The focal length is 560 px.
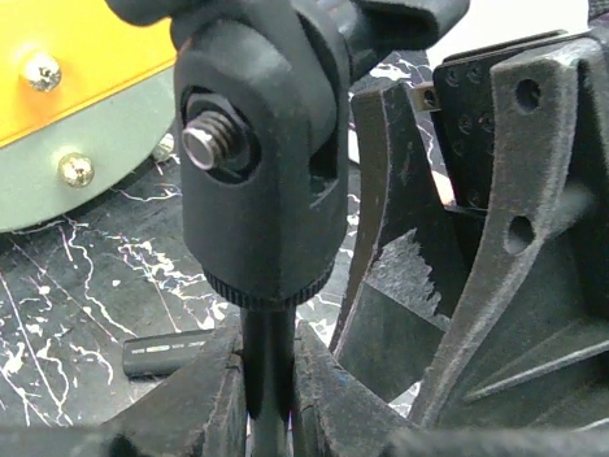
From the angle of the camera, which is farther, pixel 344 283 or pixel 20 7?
pixel 344 283

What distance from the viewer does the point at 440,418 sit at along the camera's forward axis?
0.459 feet

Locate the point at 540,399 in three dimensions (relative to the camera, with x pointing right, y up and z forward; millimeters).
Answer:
(64, -47, 153)

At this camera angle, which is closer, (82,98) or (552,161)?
(552,161)

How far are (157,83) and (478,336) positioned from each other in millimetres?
310

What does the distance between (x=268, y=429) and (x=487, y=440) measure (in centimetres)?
8.6

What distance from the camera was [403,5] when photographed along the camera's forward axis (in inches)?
3.15

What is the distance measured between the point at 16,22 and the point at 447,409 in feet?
0.94

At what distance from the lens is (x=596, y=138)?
129 millimetres

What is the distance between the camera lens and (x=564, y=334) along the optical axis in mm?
152

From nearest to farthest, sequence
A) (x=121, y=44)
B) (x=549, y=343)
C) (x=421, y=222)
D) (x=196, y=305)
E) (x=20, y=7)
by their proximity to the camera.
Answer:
(x=549, y=343), (x=421, y=222), (x=20, y=7), (x=121, y=44), (x=196, y=305)

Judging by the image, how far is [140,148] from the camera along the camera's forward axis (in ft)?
1.34

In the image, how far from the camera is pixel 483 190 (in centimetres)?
18.4

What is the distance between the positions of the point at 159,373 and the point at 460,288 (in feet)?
0.68

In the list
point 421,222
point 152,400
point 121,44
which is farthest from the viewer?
point 121,44

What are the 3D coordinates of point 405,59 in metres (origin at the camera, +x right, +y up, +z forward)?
(0.098, 0.164, 0.559)

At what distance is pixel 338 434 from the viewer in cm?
7.2

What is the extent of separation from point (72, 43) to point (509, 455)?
34.2 cm

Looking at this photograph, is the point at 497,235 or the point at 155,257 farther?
the point at 155,257

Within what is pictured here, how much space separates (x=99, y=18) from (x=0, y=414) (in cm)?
24.0

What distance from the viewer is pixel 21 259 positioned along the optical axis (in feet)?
1.28

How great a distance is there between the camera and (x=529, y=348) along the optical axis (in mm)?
150

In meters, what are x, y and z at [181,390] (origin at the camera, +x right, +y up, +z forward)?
(-0.020, -0.027, 0.091)
